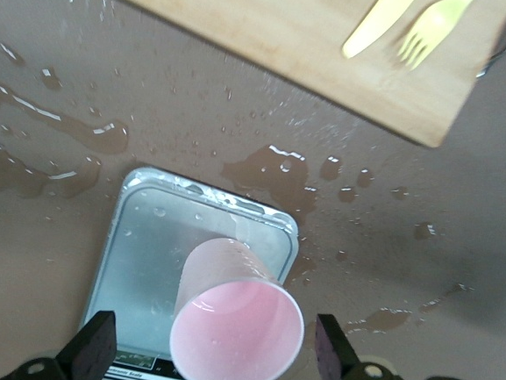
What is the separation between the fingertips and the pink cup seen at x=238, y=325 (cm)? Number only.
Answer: 8.3
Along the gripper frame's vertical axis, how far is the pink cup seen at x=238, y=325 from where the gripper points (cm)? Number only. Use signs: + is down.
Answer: 3.1
